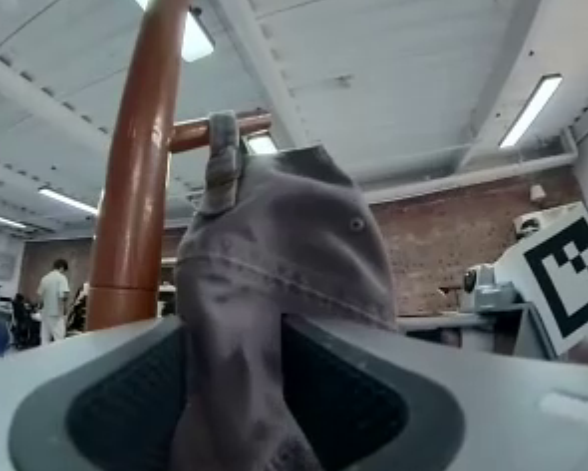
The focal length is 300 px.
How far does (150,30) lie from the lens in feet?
0.48

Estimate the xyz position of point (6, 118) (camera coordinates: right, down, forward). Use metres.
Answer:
(-2.975, -1.076, 2.116)

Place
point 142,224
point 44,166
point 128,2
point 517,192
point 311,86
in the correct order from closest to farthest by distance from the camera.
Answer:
point 142,224
point 128,2
point 311,86
point 44,166
point 517,192

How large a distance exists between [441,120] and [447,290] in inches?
88.15

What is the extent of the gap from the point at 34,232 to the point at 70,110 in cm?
367.2

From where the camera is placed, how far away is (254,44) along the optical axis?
163.0cm

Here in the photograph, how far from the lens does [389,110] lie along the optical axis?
2845mm

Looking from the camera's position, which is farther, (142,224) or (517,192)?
(517,192)

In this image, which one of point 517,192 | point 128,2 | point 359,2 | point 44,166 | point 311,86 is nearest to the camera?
point 128,2

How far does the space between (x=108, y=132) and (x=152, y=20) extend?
3.33 meters

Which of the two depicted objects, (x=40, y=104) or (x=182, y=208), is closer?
(x=40, y=104)

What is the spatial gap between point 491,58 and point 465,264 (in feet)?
8.88

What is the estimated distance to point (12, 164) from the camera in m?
3.04

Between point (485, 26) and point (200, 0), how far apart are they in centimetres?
211.0

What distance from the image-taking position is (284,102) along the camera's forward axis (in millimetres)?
2296

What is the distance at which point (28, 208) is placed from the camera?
4.09 meters

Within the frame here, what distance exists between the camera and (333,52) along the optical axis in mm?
2009

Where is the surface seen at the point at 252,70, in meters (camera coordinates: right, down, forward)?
(-0.300, -1.265, 2.075)

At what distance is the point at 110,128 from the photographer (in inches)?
104.57

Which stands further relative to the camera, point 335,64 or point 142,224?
point 335,64

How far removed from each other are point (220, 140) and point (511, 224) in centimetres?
483.4

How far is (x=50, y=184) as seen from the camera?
12.466 feet

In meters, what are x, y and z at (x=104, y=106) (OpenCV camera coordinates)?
(-1.769, -1.157, 2.285)
